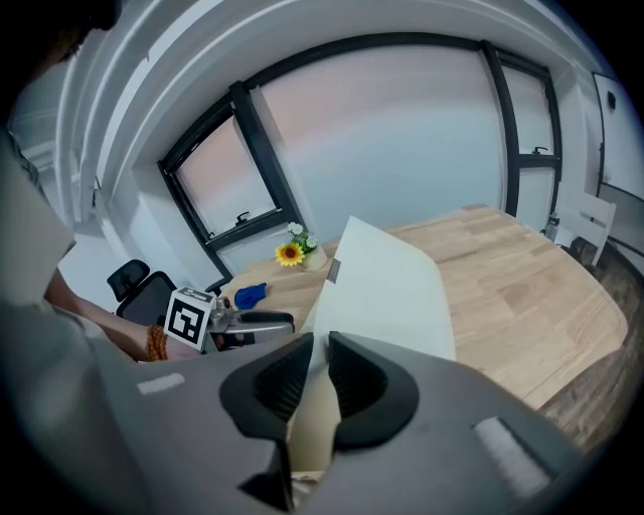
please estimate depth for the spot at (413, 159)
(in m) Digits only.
0.736
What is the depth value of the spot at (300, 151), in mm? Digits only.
794
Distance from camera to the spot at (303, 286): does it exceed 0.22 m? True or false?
true
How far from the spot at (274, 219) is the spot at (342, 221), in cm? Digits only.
47.1
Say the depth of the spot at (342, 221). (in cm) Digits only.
101.7
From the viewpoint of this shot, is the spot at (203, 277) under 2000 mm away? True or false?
true
